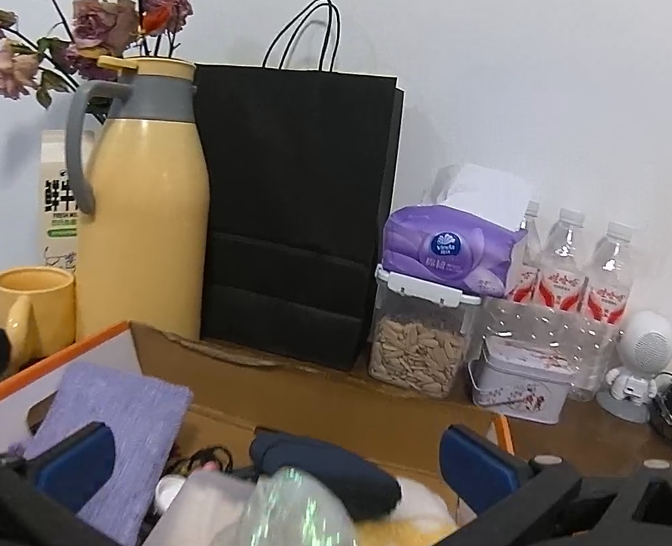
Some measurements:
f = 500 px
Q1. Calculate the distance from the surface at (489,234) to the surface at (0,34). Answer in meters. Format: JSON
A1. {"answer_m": 0.688}

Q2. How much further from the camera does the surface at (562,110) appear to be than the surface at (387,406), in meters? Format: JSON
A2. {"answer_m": 0.181}

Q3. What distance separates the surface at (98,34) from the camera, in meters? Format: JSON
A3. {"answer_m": 0.458}

